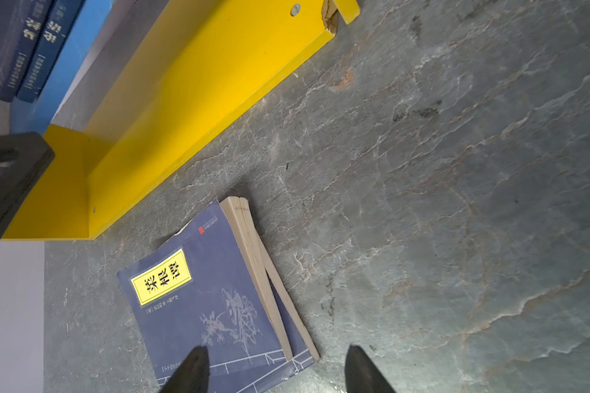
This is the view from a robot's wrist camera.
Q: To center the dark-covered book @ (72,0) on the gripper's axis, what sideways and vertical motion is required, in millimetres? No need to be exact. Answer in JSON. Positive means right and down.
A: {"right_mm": -107, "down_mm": -118}
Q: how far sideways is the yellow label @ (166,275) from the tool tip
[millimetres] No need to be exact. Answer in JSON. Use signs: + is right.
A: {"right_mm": -114}
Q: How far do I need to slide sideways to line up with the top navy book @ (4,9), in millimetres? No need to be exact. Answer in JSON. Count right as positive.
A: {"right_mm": -150}
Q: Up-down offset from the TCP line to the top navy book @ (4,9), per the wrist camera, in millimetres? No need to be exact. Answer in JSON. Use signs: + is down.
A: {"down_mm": -115}
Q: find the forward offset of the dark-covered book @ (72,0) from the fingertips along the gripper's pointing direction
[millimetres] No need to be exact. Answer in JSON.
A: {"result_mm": 113}
